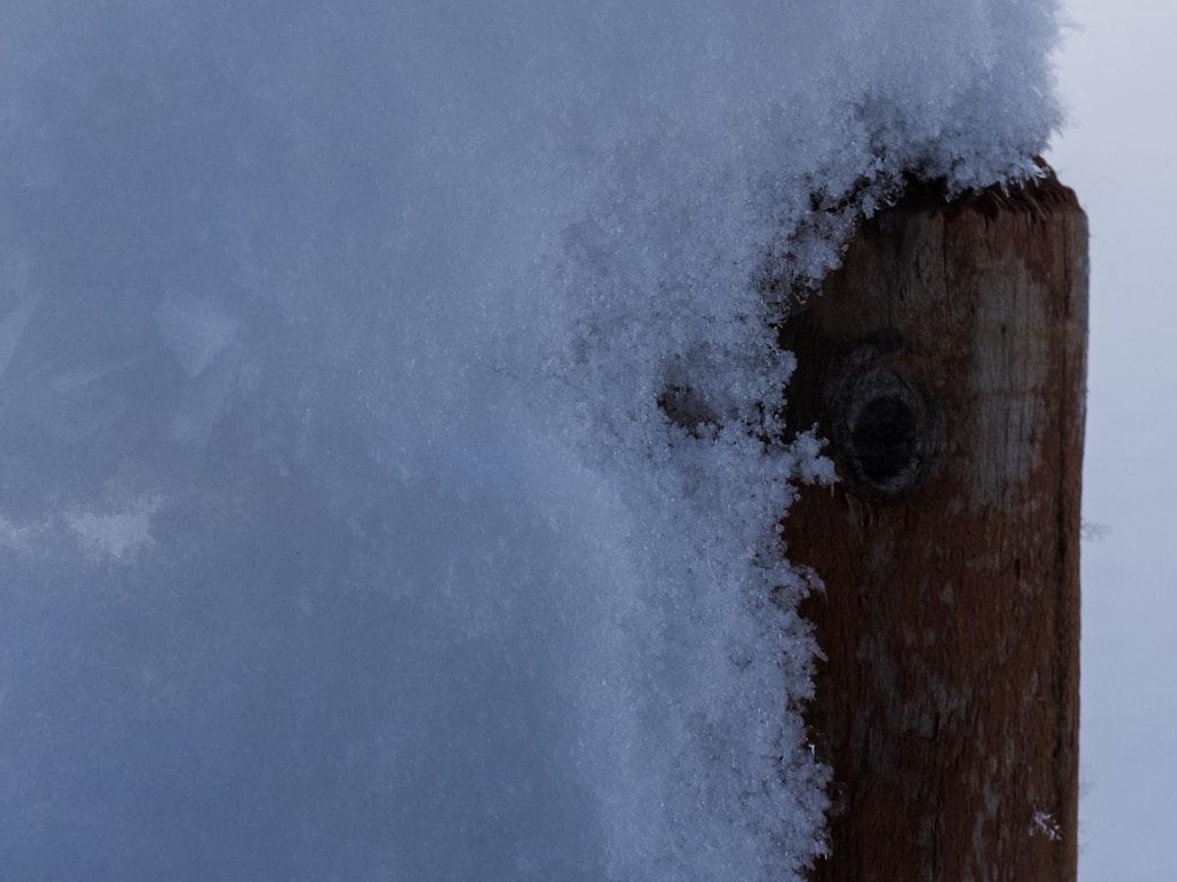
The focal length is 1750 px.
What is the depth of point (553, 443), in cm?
28.8
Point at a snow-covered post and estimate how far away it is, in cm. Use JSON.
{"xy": [946, 549], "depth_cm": 28.8}
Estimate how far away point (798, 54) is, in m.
0.29
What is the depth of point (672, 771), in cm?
28.9
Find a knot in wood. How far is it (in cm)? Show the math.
Position in the image: (882, 425)
Edges: (861, 348), (901, 497)
Apparent size = √((901 − 861)² + (497 − 348)²) = 154 px
Physical size ≈ 2.6 cm
Distance from the camera = focal length × physical size ÷ apparent size = 1750 × 2.6 ÷ 154 = 29.5 cm
